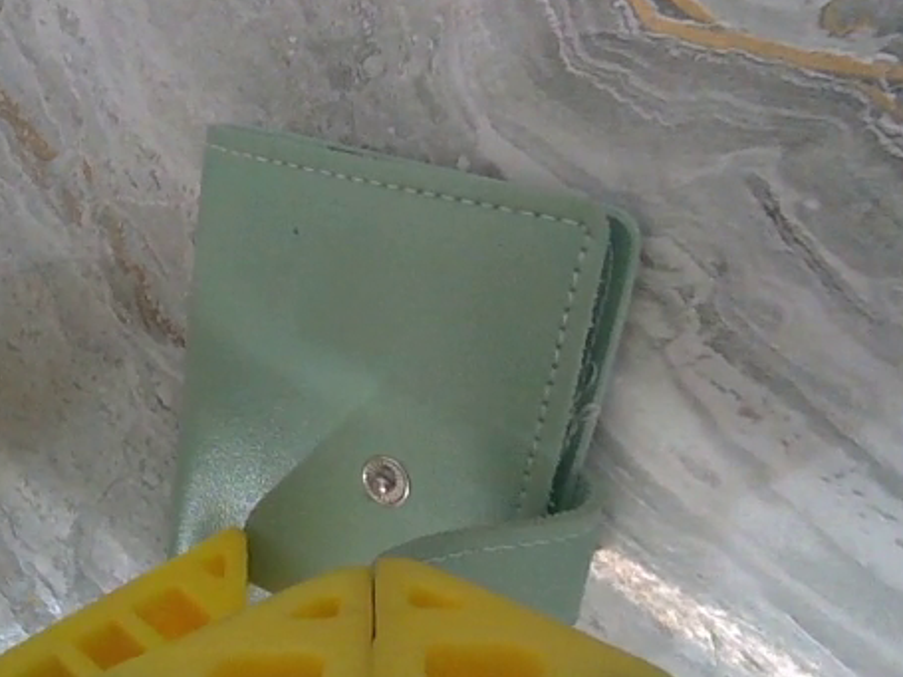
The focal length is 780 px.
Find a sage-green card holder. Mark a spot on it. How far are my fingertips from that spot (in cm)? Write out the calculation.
Where the fingertips would meet: pixel (372, 602), depth ≈ 9.3 cm
Sage-green card holder: pixel (407, 322), depth ≈ 12.3 cm
Forward = object depth - fingertip depth = 12.3 - 9.3 = 3.0 cm
Right of the fingertips ≈ 0.6 cm
Down from the fingertips ≈ -3.3 cm
Total distance = sqrt(forward^2 + right^2 + down^2) = sqrt(3.0^2 + 0.6^2 + (-3.3)^2) = 4.5 cm
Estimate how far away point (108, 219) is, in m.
0.173
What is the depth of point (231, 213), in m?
0.134
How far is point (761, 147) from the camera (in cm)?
11.2
